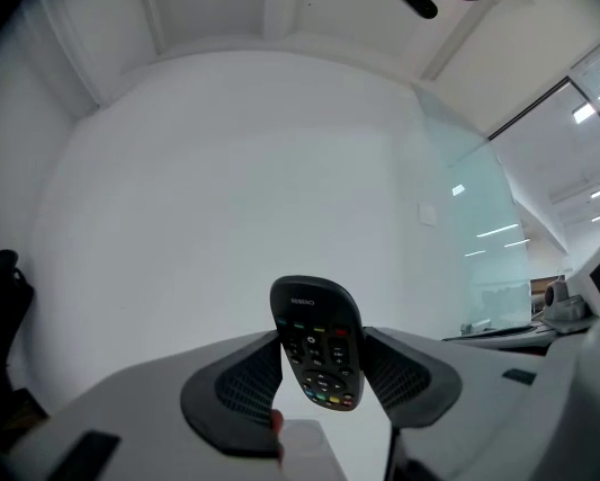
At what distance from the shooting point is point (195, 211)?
1.580 feet

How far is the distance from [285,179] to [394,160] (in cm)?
46.3

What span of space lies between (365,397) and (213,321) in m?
0.502

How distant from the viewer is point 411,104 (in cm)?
75.0

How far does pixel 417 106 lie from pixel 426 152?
1.350 ft

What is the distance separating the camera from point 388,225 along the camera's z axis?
52.9 cm

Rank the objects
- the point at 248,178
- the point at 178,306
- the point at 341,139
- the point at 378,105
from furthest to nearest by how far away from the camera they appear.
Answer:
the point at 378,105, the point at 341,139, the point at 248,178, the point at 178,306

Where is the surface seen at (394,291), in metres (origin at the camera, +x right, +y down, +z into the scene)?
(0.297, 0.161, 0.473)

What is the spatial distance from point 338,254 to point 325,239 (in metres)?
0.057

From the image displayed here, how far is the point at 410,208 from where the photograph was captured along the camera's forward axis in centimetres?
55.7

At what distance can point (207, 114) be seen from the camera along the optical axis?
0.585 meters

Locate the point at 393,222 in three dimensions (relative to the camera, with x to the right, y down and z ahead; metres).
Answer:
(0.322, -0.066, 0.534)

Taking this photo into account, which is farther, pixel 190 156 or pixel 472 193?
pixel 472 193

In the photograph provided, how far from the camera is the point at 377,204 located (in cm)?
54.5

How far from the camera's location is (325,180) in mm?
547

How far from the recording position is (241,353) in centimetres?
6.4

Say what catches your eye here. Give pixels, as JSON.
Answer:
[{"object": "remote control", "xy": [311, 308]}]

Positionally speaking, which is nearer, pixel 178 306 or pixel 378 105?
pixel 178 306
